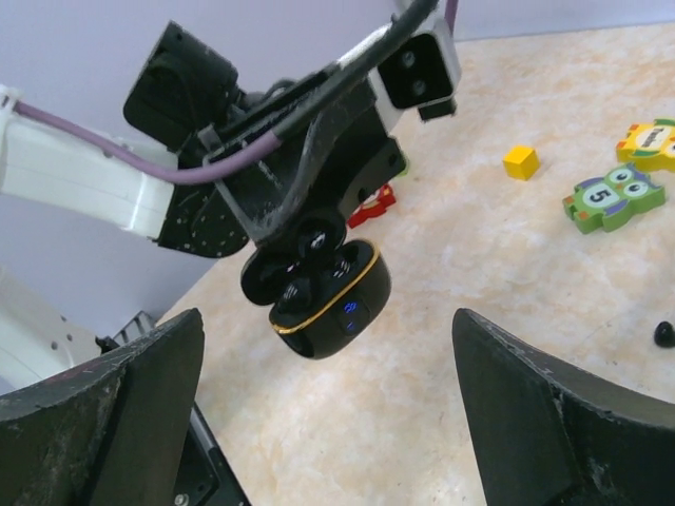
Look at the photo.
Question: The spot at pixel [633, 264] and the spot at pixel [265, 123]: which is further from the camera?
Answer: the spot at pixel [633, 264]

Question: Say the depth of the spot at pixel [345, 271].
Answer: ~0.183 m

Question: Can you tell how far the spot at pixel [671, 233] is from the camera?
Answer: ~0.366 m

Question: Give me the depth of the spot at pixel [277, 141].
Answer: ~0.216 m

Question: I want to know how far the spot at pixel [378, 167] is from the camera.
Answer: ~0.261 m

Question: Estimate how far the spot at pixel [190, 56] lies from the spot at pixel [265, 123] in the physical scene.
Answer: ~0.099 m

